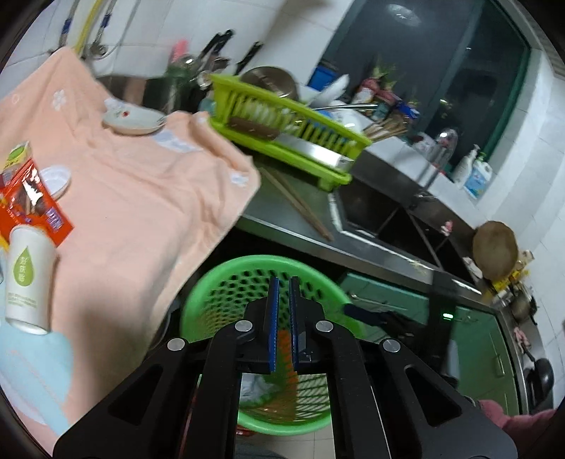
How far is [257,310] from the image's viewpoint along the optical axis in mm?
88

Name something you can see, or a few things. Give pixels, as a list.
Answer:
- cup [27, 279]

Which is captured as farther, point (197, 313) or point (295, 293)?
point (197, 313)

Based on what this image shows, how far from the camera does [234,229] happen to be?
0.38 meters

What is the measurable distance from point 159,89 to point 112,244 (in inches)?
22.07

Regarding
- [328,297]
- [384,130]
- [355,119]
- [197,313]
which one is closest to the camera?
[197,313]

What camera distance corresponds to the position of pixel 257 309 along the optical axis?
8.9 cm

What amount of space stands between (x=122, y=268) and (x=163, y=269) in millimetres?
59

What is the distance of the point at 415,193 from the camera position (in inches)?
33.27

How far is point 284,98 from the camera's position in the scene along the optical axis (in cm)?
41.0

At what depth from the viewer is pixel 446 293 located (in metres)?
0.13

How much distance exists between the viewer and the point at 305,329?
0.08 m

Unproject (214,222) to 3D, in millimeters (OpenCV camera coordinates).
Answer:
(-112, -10, 339)

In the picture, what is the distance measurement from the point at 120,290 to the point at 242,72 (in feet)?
2.50

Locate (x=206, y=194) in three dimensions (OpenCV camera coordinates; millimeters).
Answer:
(-125, -55, 334)

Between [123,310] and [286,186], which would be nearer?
[123,310]

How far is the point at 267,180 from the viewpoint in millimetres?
477

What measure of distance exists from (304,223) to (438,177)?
2.679 feet
